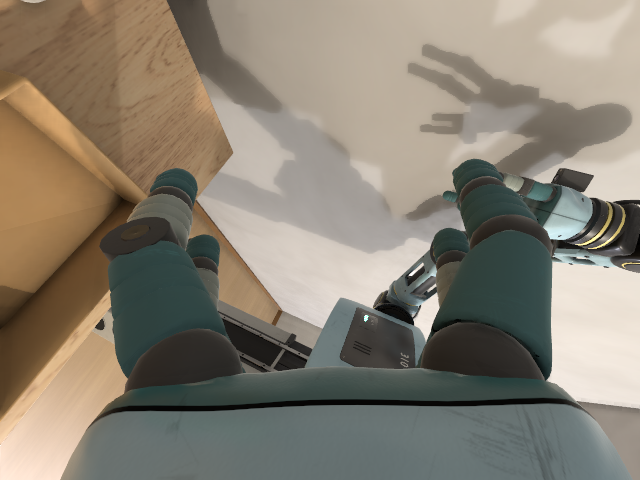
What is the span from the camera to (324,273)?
4.949 ft

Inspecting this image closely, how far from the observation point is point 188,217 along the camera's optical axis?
0.303ft

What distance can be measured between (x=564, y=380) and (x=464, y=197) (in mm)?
1938

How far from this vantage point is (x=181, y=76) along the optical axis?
0.326 metres

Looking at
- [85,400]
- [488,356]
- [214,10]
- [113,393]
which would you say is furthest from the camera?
[113,393]

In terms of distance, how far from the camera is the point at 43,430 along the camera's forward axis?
108.2cm

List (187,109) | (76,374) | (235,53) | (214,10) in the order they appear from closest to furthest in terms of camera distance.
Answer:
(187,109) → (214,10) → (235,53) → (76,374)

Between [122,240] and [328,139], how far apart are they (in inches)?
23.97

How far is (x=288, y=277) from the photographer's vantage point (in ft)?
6.408

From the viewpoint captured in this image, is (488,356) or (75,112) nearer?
(488,356)

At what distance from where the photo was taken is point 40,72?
8.27 inches

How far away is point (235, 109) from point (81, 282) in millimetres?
560

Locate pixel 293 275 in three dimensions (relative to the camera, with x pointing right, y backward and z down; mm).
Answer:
(-193, -1842, 258)

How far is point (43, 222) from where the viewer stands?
244 millimetres

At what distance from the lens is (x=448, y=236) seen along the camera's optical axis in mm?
128

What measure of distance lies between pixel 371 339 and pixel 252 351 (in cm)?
31.6

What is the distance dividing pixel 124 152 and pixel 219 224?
1.314 metres

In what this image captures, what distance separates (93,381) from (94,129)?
1529 millimetres

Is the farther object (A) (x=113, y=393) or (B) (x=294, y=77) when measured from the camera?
(A) (x=113, y=393)

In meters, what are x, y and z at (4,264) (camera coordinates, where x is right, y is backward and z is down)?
(-0.284, -0.228, 0.022)

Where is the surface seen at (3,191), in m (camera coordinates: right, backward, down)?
(-0.265, -0.212, -0.041)

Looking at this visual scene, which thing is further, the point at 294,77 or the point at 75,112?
the point at 294,77

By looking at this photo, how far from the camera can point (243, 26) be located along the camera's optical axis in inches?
18.67
